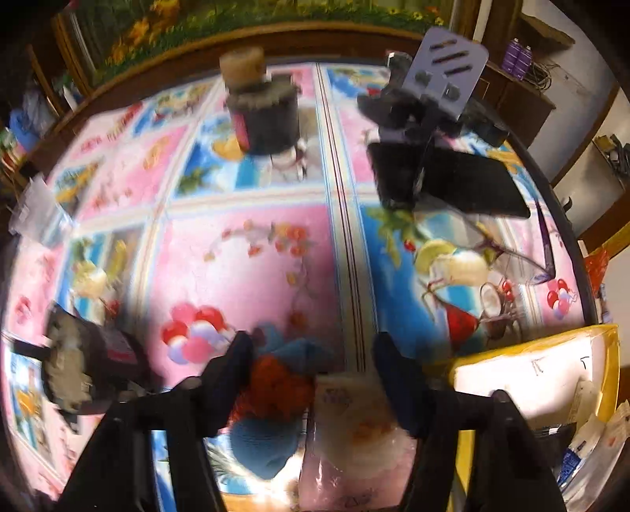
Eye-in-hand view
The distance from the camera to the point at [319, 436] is 4 inches.
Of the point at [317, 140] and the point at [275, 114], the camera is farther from the point at [317, 140].
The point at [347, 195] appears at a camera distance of 7 inches.
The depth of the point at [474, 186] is 6 inches.
